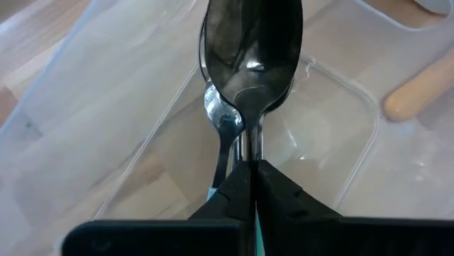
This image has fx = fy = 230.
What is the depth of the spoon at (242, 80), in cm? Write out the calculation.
Real size ~ 3.5 cm
Endpoints: (212, 80), (291, 80)
Size in pixels = 291 - 212 = 79 px
Depth = focal length * real size / size in pixels = 230 * 3.5 / 79 = 10.2 cm
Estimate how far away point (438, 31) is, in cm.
15.2
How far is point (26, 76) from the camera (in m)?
0.141
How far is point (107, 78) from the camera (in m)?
0.142
